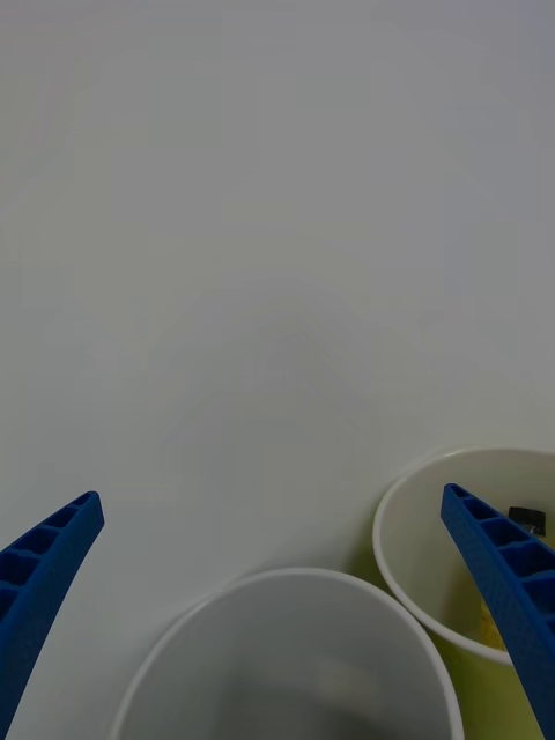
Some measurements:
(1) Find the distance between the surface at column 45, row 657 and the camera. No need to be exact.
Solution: Approximately 0.30 metres.
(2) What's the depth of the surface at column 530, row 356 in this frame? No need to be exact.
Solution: 0.47 metres from the camera.
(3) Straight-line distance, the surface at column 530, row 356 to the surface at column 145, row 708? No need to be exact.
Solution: Looks like 0.46 metres.
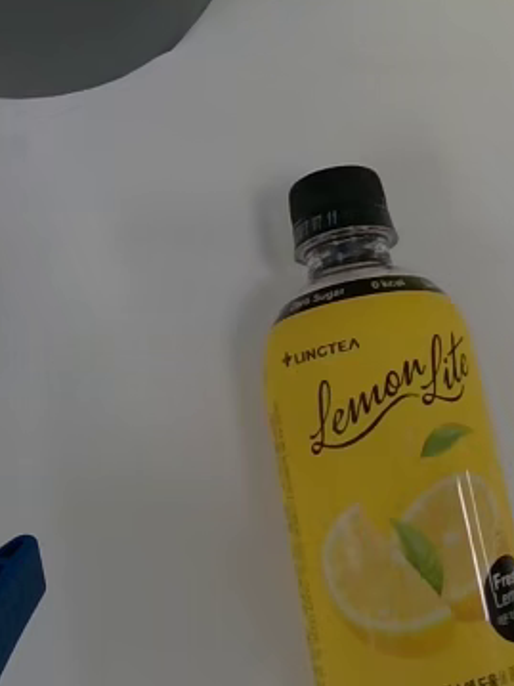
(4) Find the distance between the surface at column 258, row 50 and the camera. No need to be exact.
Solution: Approximately 0.28 metres.
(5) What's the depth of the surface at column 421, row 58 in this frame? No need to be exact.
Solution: 0.29 metres from the camera.
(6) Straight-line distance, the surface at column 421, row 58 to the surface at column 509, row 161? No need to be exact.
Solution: Looks like 0.05 metres.
